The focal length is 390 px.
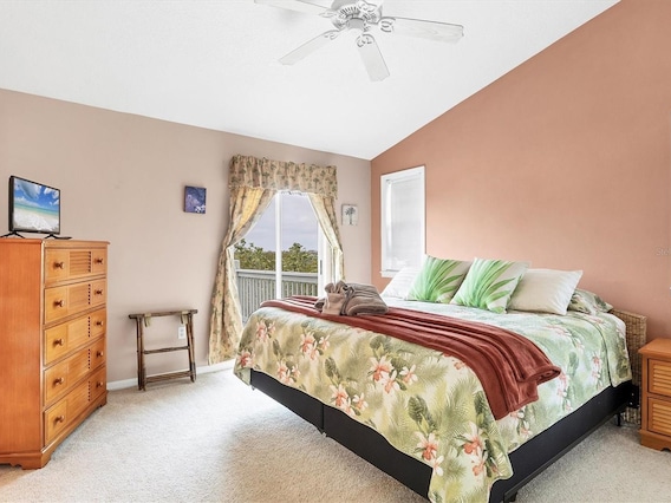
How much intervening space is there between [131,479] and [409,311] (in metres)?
1.85

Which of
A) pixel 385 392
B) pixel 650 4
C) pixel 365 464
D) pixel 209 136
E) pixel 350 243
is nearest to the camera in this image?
pixel 385 392

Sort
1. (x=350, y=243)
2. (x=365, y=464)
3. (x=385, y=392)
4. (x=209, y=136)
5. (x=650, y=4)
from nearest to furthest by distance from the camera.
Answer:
(x=385, y=392) < (x=365, y=464) < (x=650, y=4) < (x=209, y=136) < (x=350, y=243)

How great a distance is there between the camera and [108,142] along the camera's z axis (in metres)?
3.21

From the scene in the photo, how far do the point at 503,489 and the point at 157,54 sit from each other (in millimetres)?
3348

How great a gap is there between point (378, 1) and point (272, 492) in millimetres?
2592

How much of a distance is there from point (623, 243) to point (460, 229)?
1420mm

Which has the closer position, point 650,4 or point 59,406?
point 59,406

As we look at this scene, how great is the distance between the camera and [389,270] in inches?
193

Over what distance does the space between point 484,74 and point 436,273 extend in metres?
1.94

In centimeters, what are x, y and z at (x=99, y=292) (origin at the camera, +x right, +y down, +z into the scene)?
(-176, 30, 281)

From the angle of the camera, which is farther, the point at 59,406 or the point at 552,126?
the point at 552,126

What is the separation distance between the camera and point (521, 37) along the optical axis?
3.25 m

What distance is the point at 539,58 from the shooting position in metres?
3.49

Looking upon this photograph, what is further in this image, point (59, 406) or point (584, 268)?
point (584, 268)

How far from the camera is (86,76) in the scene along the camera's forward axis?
283 centimetres

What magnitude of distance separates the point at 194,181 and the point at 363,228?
2.23m

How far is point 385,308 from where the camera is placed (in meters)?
2.51

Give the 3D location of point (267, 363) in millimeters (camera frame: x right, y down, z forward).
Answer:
(-477, 779, 2674)

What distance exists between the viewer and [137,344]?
3296 mm

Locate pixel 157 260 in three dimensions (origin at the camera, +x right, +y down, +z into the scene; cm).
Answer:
(-163, 8, 348)

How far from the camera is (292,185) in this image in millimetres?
4249

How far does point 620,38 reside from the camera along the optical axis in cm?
303
